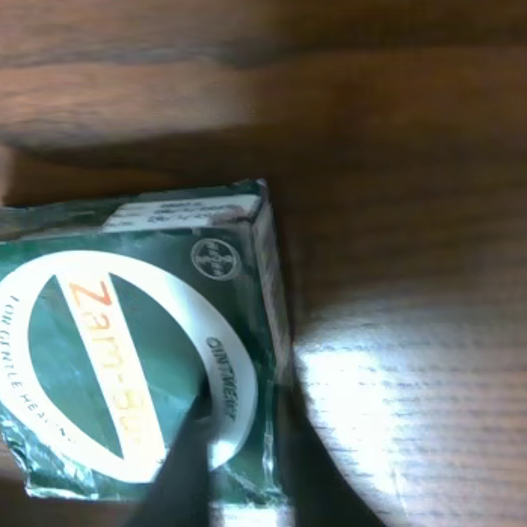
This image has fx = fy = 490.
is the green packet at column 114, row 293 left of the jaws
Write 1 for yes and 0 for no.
1

